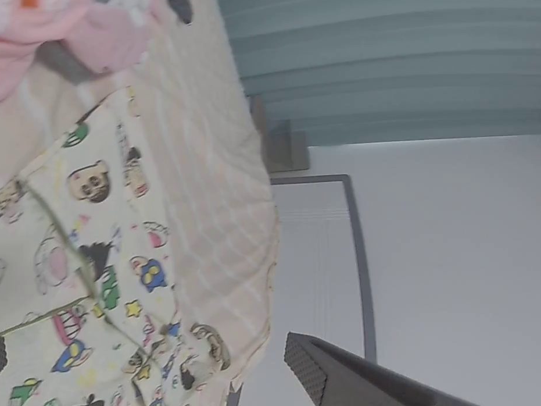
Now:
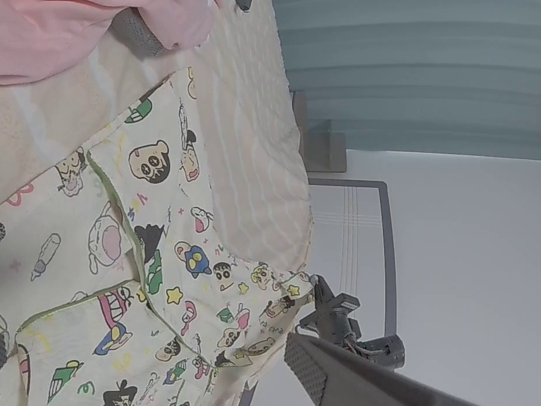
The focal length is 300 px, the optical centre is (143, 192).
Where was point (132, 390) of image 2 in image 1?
[99, 403]
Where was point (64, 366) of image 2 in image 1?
[21, 384]
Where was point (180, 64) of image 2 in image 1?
[118, 84]
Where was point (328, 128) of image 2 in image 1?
[288, 128]
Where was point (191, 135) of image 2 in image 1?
[135, 151]
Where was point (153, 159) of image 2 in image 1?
[93, 180]
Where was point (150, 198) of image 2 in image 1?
[93, 217]
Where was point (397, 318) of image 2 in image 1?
[374, 305]
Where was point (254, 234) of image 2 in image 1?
[217, 239]
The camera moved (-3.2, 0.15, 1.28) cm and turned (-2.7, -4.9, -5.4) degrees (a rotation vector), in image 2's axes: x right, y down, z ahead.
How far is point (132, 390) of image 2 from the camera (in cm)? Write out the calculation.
Same point in image 1: (99, 403)
Lens distortion: too large to triangulate
Depth by eye ≈ 28.5 cm
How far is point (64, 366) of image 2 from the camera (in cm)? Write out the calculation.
Same point in image 1: (21, 384)
Lens distortion: too large to triangulate
Depth by eye ≈ 20.5 cm
